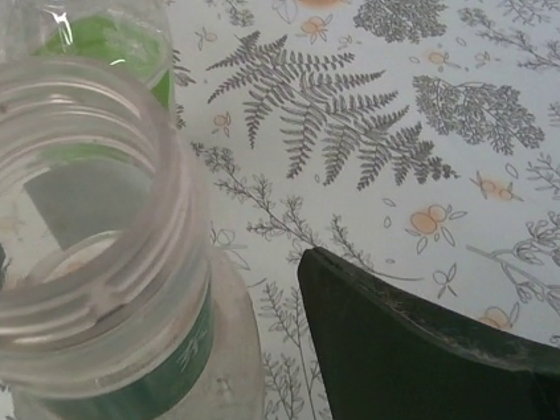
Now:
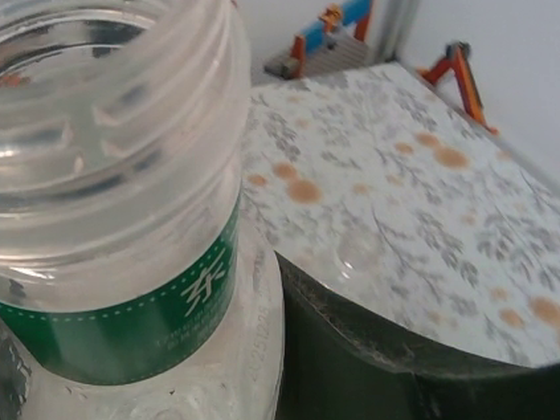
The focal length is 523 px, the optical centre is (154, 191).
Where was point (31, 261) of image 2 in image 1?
moved
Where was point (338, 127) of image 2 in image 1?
out of view
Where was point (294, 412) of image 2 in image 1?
on the gripper
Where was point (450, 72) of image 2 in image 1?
out of view
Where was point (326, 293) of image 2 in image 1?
on the gripper
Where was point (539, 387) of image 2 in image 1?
on the gripper
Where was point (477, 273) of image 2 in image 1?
out of view
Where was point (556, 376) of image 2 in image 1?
on the gripper
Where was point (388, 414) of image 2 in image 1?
on the gripper
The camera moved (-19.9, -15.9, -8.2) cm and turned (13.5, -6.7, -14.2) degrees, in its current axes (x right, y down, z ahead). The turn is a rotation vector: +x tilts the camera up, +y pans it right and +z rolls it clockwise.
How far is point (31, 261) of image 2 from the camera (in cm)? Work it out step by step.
In image 1: it moved, so can't triangulate
Estimated depth ~ 6.9 cm
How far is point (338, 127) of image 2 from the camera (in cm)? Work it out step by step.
In image 1: out of view, so can't triangulate
Estimated depth ~ 70.2 cm
